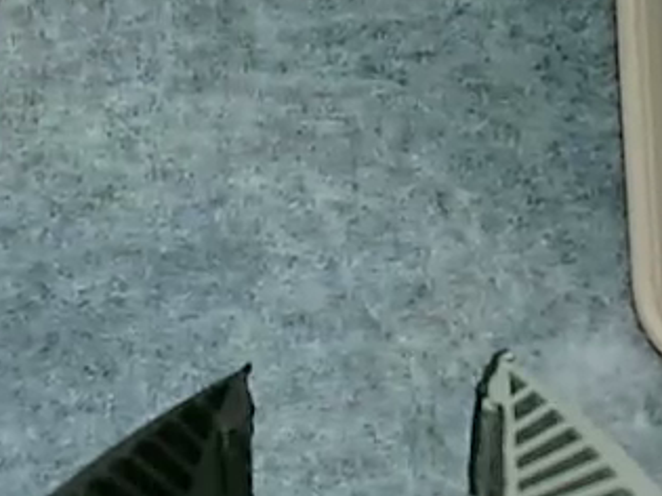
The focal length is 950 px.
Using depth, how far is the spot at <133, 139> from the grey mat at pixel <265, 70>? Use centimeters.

2.9 centimeters

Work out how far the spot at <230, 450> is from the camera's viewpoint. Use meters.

0.122 meters

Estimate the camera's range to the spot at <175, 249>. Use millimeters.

181 millimeters

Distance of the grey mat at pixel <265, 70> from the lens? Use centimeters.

18.4 centimeters

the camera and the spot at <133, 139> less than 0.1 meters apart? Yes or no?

no

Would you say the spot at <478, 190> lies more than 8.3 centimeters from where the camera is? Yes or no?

yes

